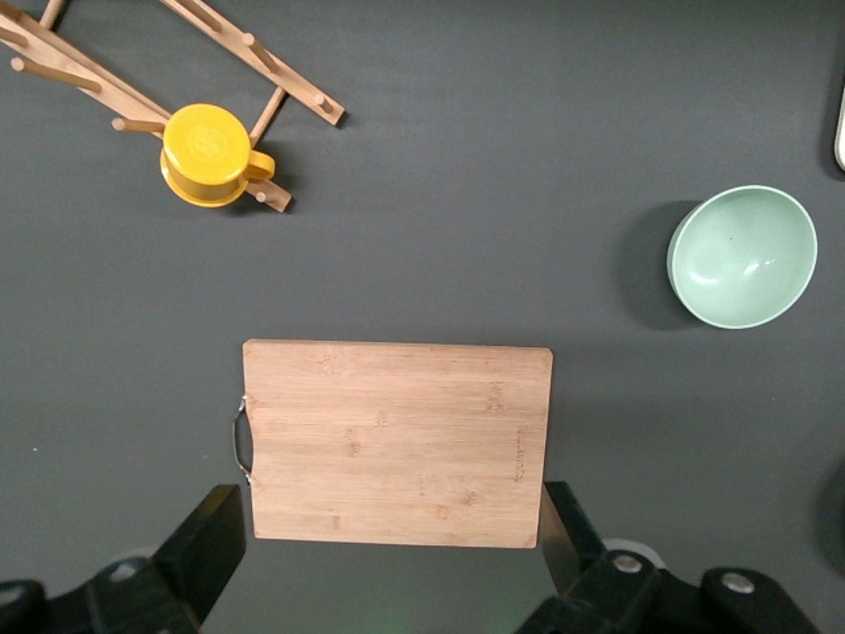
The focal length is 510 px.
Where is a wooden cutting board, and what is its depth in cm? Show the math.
Location: (388, 443)
Edges: (252, 439), (544, 448)
Apparent size = √((544 − 252)² + (448 − 439)²) = 292 px
True size ≈ 32.4 cm
Depth = focal length × true size ÷ apparent size = 510 × 32.4 ÷ 292 = 56.6 cm
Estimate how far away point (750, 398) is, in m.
0.561
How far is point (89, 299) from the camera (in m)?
0.551
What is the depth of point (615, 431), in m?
0.572
